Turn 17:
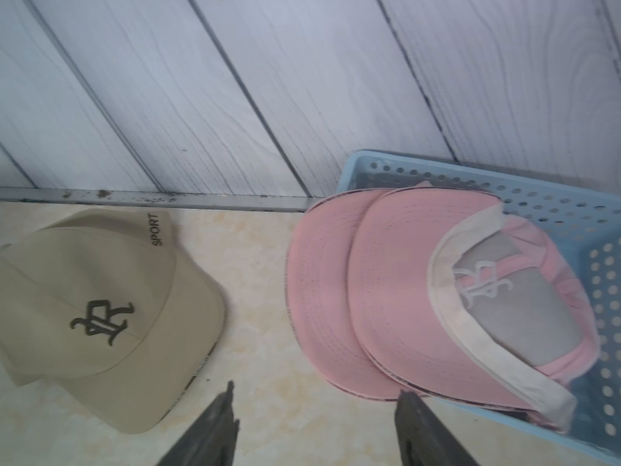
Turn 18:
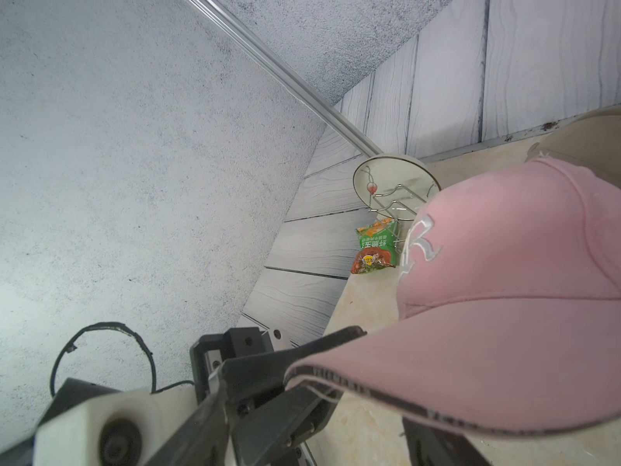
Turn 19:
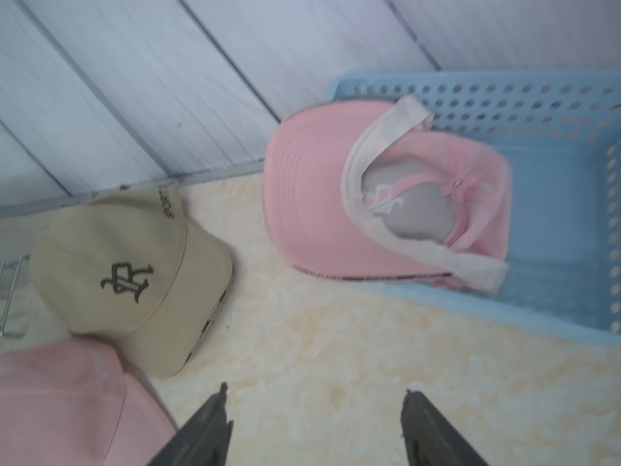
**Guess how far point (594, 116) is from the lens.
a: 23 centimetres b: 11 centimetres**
a: 23 centimetres

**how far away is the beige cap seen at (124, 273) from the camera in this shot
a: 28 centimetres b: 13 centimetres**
a: 28 centimetres

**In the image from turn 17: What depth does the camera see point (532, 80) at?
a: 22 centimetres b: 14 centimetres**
a: 22 centimetres

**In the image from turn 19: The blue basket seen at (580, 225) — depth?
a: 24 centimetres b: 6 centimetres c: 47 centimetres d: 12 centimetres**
a: 24 centimetres

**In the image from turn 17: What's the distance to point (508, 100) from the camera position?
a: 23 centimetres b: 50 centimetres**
a: 23 centimetres

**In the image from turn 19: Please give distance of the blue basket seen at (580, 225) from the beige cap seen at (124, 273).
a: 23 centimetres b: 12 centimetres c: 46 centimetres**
c: 46 centimetres

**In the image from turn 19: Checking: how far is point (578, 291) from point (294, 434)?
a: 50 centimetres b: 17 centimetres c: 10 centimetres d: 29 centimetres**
d: 29 centimetres

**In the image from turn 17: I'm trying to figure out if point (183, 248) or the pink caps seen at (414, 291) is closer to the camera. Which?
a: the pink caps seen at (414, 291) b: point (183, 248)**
a: the pink caps seen at (414, 291)

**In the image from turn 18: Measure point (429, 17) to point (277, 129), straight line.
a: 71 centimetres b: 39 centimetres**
b: 39 centimetres

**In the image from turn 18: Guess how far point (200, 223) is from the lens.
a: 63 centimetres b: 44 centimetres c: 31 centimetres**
a: 63 centimetres

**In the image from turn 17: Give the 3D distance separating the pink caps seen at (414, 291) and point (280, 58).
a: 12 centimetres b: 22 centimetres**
b: 22 centimetres

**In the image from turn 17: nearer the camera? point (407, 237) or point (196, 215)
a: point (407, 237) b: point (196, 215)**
a: point (407, 237)

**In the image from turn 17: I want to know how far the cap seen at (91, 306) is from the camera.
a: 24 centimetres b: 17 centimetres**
a: 24 centimetres

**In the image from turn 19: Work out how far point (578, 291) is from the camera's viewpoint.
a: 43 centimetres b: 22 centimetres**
b: 22 centimetres

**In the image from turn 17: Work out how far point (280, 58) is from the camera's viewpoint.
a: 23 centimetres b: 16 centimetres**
a: 23 centimetres

